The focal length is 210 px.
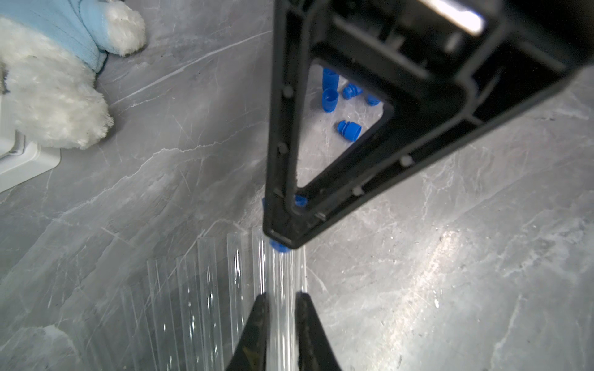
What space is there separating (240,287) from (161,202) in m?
0.118

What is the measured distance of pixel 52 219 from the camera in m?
0.232

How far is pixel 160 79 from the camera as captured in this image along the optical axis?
0.849 ft

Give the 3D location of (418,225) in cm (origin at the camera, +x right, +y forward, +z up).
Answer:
(11.1, 17.9, -3.2)

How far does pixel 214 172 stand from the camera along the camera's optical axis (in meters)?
0.218

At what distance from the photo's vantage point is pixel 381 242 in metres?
0.180

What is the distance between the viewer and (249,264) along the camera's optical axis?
0.626ft

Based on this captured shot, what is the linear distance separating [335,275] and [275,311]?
59mm

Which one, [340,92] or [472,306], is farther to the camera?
[340,92]

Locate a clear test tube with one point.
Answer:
(282, 277)

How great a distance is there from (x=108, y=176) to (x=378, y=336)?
0.309 metres

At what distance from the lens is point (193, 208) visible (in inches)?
8.32

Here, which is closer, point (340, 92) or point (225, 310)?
point (225, 310)

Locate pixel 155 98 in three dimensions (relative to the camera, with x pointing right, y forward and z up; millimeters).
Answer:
(-165, 253, 100)

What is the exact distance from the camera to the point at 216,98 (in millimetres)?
240

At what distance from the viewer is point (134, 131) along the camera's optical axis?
0.245m

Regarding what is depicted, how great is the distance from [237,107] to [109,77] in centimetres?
18.9

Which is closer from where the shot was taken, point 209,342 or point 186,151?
point 209,342
